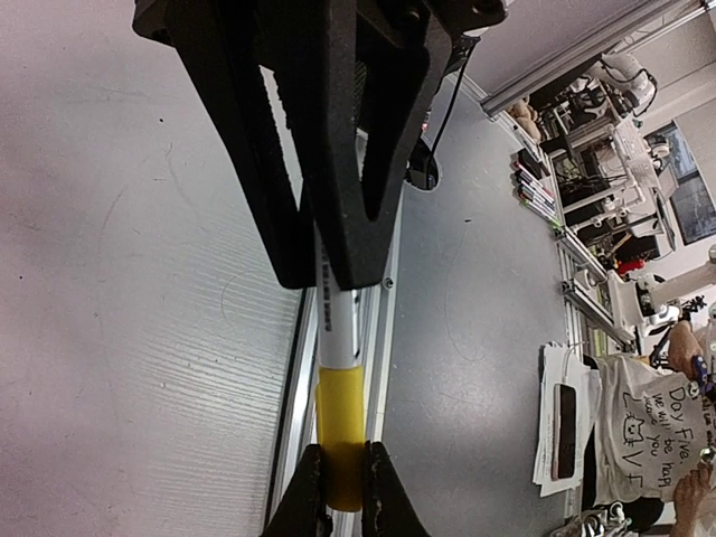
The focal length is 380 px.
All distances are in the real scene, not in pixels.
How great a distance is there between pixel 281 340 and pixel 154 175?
16.8 centimetres

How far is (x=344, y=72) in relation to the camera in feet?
0.203

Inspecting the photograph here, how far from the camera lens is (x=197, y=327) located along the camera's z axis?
0.259 m

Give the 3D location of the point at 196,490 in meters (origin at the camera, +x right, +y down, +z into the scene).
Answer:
(-0.105, 0.159, 0.217)

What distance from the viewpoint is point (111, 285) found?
0.229m

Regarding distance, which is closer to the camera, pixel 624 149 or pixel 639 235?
pixel 624 149

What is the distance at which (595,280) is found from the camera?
2.563 feet

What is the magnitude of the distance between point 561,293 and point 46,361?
2.435ft

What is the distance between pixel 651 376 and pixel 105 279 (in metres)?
1.056

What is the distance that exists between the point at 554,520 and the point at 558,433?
14.5cm

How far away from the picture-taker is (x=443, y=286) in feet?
1.379

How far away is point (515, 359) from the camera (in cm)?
47.2

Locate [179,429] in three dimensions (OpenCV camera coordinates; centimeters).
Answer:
(-11.6, 11.5, 22.7)

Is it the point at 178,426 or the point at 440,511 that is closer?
the point at 178,426

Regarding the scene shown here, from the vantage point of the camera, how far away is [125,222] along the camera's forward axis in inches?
9.75

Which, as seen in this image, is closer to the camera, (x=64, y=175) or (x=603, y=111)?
(x=64, y=175)

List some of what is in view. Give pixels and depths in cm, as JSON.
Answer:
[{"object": "yellow cap", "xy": [341, 425], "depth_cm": 8.4}, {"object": "marker", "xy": [337, 337], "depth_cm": 8.4}]

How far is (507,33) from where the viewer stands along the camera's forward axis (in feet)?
1.807
